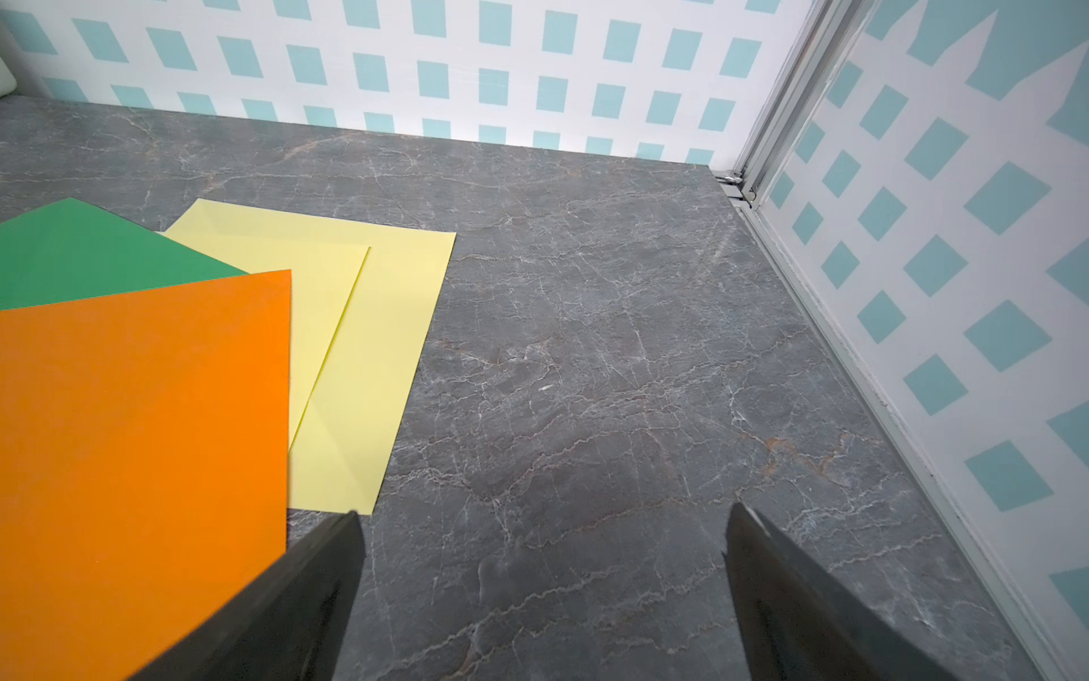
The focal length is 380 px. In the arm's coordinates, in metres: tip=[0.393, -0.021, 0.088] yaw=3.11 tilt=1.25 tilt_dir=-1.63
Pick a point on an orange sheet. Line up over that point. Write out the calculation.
Orange sheet: pixel (147, 424)
Where the gripper would land: (516, 614)
Error right in the picture: about -0.176 m
Error up in the picture: about 0.061 m
Picture right, in the arm's axes = (cos(yaw), sin(yaw)) = (cos(3.11), sin(3.11)) = (-1.000, 0.032)
Picture up, in the arm's axes = (-sin(yaw), cos(yaw)) = (-0.032, -1.000)
Move = error right * picture right + error up * picture up = -0.176 * (-1.000, 0.032) + 0.061 * (-0.032, -1.000) = (0.174, -0.067) m
New position = tip + move = (0.393, -0.021) + (0.174, -0.067) = (0.567, -0.088) m
Length of the move = sqrt(0.174^2 + (-0.067)^2) = 0.186 m
Already lined up (within 0.02 m)? 0.186 >= 0.02, so no
